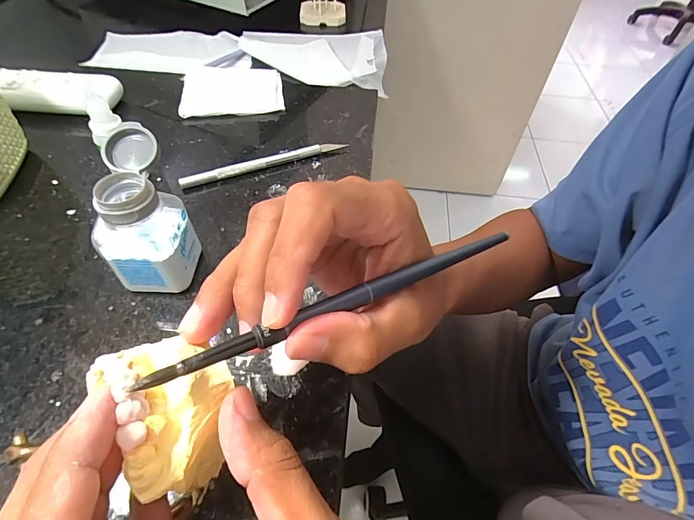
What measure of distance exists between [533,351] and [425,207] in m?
1.04

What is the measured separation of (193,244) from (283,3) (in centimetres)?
47.3

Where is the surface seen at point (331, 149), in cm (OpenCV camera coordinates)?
(-1.4, -9.5, 32.5)

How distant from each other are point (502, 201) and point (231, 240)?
1348 millimetres

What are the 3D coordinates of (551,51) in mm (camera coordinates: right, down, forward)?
(569, -581, 1052)

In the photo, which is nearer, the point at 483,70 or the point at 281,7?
the point at 281,7

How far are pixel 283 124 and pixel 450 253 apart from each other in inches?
9.50

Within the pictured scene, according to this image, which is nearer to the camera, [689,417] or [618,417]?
[689,417]

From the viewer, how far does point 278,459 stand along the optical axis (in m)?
0.12

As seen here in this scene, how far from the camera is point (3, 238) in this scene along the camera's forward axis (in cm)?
25.8

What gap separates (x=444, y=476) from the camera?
1.672ft

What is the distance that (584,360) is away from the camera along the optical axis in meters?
0.29

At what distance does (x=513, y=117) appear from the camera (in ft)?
3.91

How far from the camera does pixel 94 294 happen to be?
0.764ft

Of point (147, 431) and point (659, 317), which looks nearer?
point (147, 431)

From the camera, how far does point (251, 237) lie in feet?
0.46

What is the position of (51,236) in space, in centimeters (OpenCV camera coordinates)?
(-20.2, -1.6, 26.0)

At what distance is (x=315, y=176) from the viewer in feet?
1.01

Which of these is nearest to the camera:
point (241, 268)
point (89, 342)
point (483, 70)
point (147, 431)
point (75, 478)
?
point (75, 478)

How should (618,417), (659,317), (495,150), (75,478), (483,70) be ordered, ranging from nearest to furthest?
1. (75,478)
2. (659,317)
3. (618,417)
4. (483,70)
5. (495,150)

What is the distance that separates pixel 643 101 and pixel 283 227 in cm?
28.6

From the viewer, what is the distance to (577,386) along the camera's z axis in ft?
0.99

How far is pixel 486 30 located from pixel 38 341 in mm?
1217
